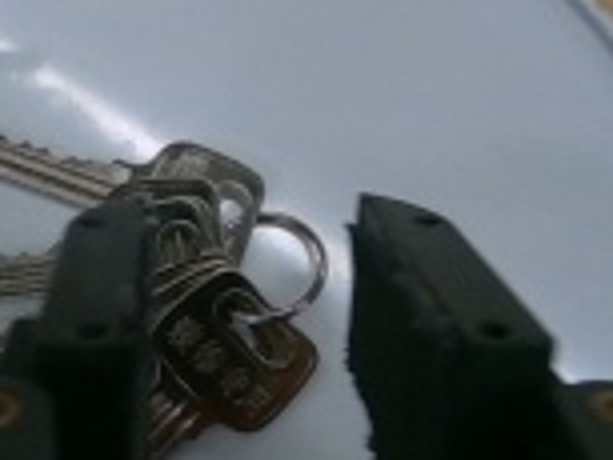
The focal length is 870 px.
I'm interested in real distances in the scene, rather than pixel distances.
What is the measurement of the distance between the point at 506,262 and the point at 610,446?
8.4 centimetres

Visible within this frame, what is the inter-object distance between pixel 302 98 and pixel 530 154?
39mm

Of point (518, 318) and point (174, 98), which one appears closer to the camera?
point (518, 318)

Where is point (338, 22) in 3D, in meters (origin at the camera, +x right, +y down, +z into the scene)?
(0.005, -0.036, 0.154)

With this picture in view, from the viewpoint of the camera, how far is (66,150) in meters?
0.146

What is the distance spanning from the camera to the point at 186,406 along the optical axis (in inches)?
5.49

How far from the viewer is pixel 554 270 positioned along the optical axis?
15.1cm

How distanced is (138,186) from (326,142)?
33 millimetres

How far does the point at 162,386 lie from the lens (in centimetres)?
13.9

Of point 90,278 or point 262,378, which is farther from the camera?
point 262,378

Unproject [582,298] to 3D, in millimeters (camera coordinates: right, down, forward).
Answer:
(44, 11, 151)

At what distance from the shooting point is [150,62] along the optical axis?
150 millimetres

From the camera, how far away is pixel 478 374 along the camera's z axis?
7.5 centimetres

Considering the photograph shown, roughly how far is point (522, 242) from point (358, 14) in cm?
4.8

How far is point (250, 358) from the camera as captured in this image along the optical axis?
141mm

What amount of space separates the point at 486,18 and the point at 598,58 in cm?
2.0

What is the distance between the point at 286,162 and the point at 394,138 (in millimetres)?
19

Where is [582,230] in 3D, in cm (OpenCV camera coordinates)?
(4.5, 0.0, 15.2)

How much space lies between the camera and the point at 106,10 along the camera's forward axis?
0.151 meters

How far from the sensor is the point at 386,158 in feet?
0.497

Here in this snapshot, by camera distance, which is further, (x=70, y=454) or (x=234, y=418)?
(x=234, y=418)
